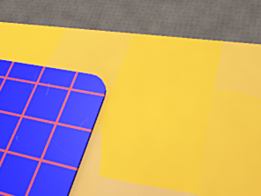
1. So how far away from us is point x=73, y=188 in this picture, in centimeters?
approximately 20.1 centimeters
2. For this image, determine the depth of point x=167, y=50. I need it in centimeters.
approximately 23.8 centimeters
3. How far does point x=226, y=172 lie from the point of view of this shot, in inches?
approximately 7.5 inches
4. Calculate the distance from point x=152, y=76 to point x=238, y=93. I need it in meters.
approximately 0.055 meters
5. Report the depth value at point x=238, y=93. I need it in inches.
approximately 8.4 inches
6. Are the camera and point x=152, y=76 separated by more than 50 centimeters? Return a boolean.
false
